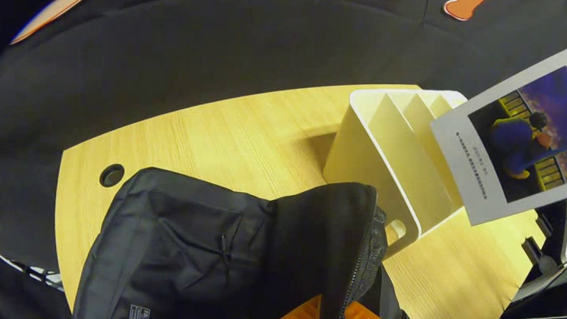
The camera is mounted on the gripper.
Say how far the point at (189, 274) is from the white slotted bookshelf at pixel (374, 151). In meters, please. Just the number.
0.313
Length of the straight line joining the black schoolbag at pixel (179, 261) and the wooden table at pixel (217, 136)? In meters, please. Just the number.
0.314
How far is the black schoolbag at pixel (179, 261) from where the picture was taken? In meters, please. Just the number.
0.295
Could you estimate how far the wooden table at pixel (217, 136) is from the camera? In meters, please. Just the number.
0.529
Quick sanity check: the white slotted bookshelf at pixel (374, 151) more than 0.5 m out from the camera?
No
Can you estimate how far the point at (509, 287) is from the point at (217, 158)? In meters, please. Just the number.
0.755
